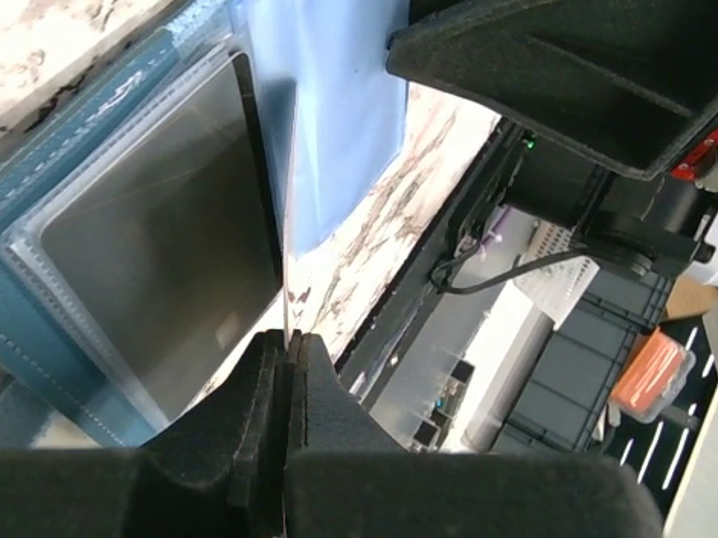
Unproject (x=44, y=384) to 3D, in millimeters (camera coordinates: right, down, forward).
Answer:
(-61, 22, 111)

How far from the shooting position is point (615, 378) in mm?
2451

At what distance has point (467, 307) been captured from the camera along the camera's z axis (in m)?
0.713

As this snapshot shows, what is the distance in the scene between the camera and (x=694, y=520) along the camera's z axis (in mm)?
2520

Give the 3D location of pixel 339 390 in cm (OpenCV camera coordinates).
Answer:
(-0.3, 2.1, 10.1)

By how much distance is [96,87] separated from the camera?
0.093 m

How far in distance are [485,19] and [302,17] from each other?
5.2cm

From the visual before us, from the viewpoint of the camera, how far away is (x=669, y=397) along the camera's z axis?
8.097 feet

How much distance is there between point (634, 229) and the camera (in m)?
0.410

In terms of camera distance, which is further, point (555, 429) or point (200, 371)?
point (555, 429)

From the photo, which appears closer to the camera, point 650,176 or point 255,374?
point 255,374

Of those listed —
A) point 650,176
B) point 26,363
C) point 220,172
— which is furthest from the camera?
point 650,176

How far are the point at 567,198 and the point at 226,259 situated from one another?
35.8 cm

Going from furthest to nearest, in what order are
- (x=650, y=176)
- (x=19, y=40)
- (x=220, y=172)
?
(x=650, y=176) → (x=220, y=172) → (x=19, y=40)

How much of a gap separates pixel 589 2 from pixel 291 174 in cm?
8.3

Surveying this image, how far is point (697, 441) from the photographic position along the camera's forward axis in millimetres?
2569

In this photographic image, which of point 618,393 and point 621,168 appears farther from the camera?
point 618,393

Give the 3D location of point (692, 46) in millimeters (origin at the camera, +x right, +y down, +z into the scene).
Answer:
(81, -54, 150)

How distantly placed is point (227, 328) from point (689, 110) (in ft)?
0.433

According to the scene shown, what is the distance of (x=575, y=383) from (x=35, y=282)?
2.562 meters

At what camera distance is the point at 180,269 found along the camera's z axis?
0.427 feet

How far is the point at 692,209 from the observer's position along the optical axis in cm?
40.1
